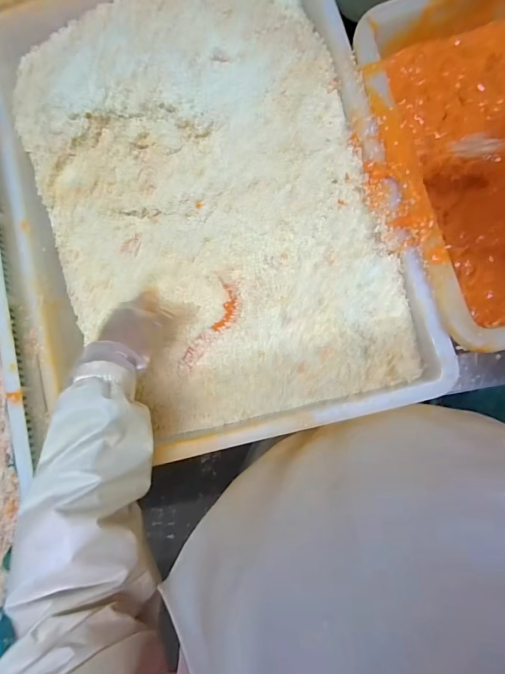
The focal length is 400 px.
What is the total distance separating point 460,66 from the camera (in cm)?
47.4

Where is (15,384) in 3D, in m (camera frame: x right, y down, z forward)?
(-0.245, 0.048, 0.391)

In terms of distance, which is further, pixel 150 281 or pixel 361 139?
pixel 150 281

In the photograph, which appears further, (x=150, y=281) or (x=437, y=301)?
(x=150, y=281)

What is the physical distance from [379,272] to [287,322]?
11.3 centimetres

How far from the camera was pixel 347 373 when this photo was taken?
0.448 m

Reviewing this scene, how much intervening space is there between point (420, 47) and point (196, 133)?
0.898 feet

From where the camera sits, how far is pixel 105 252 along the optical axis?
51.4cm

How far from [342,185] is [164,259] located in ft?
0.778

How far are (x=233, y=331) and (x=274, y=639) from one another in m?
0.333

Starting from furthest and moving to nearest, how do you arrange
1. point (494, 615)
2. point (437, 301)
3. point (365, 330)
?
point (365, 330) > point (437, 301) > point (494, 615)

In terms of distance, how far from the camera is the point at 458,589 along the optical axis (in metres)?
0.183

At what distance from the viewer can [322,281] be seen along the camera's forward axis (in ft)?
1.492

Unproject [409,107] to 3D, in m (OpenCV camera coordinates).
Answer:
(0.177, -0.263, 0.471)

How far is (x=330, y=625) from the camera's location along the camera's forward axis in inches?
7.51

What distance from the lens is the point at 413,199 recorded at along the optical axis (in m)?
0.400

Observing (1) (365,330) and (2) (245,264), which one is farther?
(2) (245,264)

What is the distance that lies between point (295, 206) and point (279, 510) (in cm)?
33.6

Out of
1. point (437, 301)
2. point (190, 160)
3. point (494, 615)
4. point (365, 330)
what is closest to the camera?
point (494, 615)

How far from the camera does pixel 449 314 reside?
39.2cm

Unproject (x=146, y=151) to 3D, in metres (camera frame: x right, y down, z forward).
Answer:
(-0.131, -0.228, 0.480)

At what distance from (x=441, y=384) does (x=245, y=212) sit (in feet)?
0.961

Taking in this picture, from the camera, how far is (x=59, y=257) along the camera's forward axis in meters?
0.508
